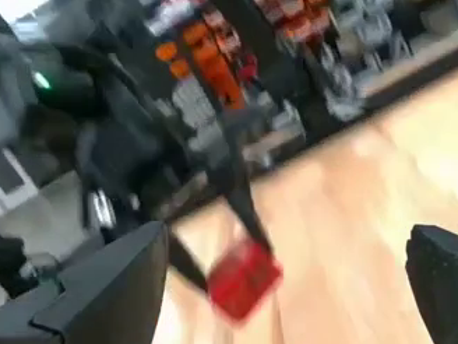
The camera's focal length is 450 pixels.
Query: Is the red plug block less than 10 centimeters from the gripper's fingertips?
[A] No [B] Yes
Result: [A]
